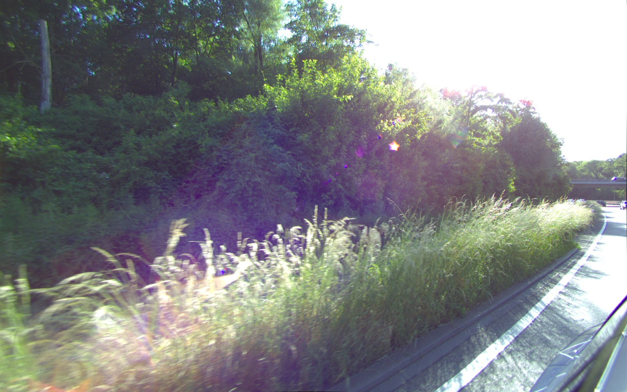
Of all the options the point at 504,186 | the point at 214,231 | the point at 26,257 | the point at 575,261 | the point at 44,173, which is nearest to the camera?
the point at 26,257

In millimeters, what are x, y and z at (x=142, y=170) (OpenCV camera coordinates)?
(-4148, -534, 8058)

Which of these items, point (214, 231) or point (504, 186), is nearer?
point (214, 231)

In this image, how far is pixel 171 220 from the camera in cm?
590

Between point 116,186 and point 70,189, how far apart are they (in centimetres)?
91

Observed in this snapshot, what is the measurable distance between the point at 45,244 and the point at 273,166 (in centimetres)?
437

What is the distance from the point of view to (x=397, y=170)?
12000 millimetres

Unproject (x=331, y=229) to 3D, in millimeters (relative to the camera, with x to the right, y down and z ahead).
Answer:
(579, 914, 8243)

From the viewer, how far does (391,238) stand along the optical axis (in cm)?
982

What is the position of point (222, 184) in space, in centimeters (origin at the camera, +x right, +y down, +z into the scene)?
(-189, -16, 709)

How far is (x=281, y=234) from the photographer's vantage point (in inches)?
281

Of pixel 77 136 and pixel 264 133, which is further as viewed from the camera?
pixel 77 136

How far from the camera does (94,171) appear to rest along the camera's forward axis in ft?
25.9

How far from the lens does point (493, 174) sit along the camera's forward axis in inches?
776

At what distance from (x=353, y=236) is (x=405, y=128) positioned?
5519 millimetres

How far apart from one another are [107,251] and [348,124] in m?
7.38

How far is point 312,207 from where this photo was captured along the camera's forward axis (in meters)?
8.29

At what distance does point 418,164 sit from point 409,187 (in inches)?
37.5

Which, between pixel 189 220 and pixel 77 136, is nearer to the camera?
pixel 189 220

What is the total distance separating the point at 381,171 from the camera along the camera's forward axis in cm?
1091

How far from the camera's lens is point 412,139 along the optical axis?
13.8 meters

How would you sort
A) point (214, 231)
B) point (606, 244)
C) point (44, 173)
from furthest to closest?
point (606, 244) → point (44, 173) → point (214, 231)

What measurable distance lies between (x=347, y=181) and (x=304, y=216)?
2151 mm
